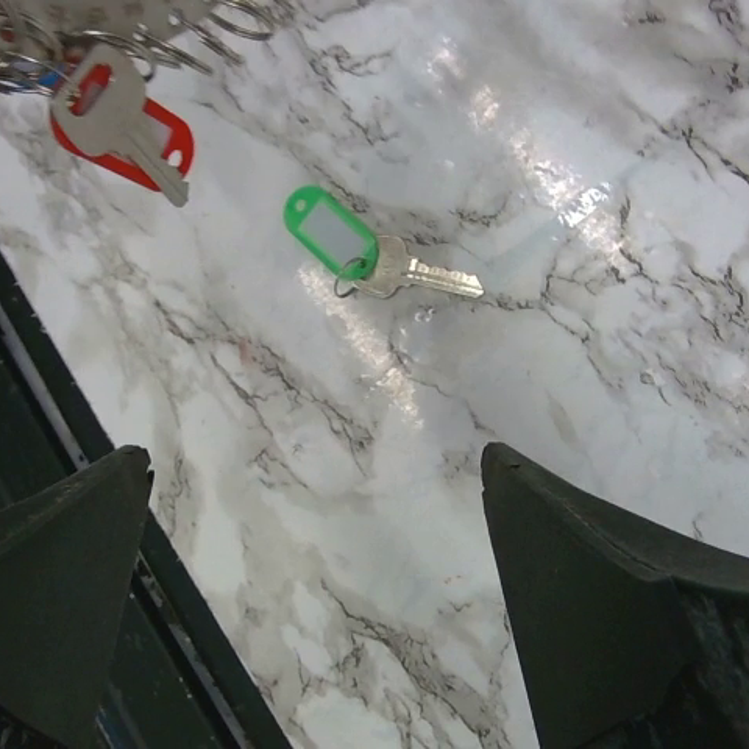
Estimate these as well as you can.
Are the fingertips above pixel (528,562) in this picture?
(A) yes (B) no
A
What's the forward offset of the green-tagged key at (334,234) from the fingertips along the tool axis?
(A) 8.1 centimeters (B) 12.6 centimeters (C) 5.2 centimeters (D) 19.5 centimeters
B
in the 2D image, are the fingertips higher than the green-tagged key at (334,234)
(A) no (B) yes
A
